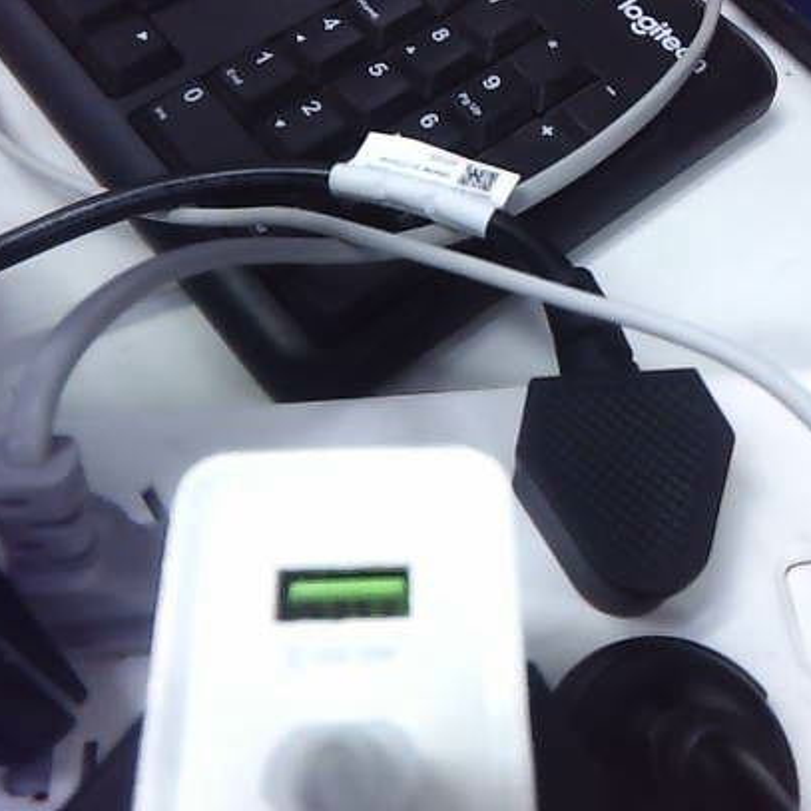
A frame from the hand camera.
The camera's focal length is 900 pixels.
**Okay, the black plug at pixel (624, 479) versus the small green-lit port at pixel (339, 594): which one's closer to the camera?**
the small green-lit port

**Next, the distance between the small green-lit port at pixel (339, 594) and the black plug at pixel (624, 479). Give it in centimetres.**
6.8cm

